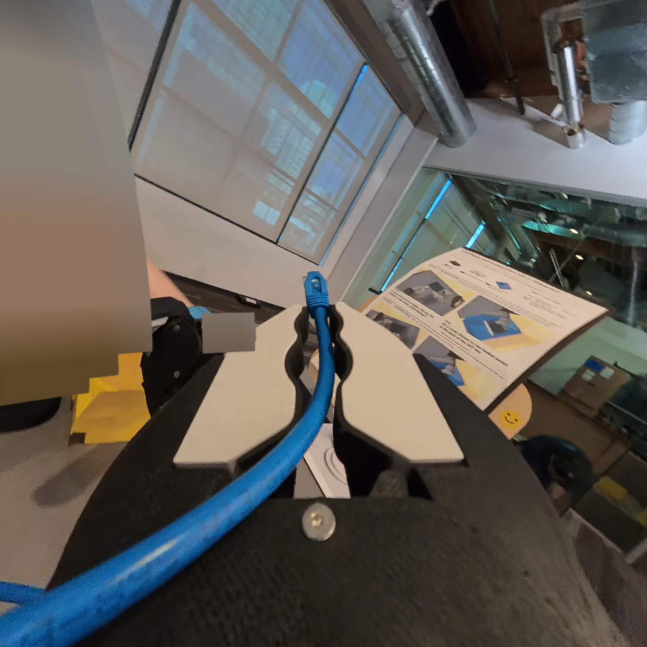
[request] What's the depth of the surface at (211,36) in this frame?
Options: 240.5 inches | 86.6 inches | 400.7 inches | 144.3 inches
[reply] 86.6 inches
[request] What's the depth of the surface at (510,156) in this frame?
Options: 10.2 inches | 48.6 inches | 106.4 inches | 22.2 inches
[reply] 106.4 inches
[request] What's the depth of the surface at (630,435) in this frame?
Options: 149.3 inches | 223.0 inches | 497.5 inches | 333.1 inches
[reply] 149.3 inches
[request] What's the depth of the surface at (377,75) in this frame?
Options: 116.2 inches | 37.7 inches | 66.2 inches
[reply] 116.2 inches
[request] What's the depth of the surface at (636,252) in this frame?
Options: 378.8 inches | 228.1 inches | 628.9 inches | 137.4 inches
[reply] 137.4 inches
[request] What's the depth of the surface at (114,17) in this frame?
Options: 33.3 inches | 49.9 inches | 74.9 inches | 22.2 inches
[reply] 74.9 inches
